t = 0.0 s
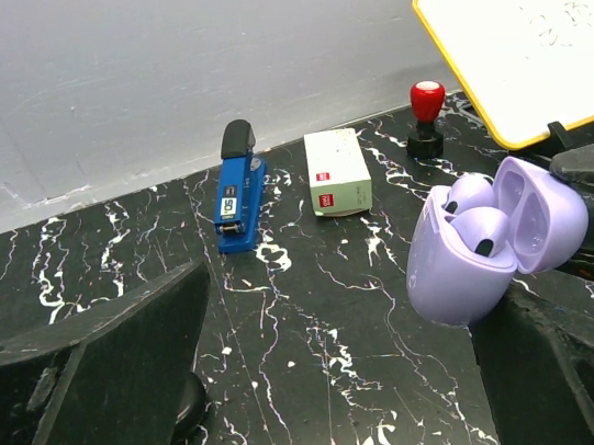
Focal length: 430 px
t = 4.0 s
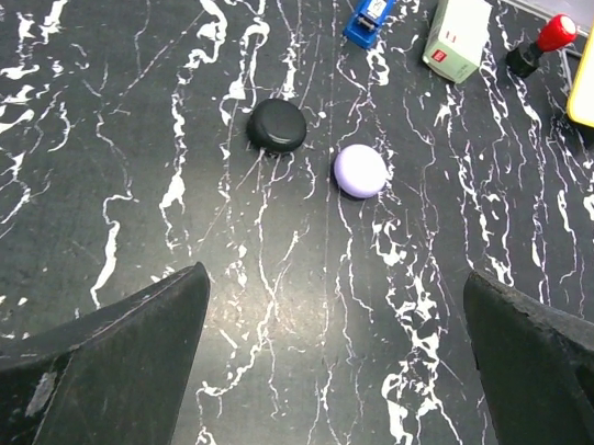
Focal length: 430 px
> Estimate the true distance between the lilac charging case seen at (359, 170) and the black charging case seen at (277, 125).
3.2 inches
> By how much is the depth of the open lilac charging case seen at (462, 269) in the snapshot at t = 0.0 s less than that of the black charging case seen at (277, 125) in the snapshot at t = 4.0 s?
9.9 inches
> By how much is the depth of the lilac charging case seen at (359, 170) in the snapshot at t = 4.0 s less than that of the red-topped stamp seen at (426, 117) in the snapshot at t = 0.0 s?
3.0 inches
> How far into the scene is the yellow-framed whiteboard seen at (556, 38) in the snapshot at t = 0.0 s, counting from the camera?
19.3 inches
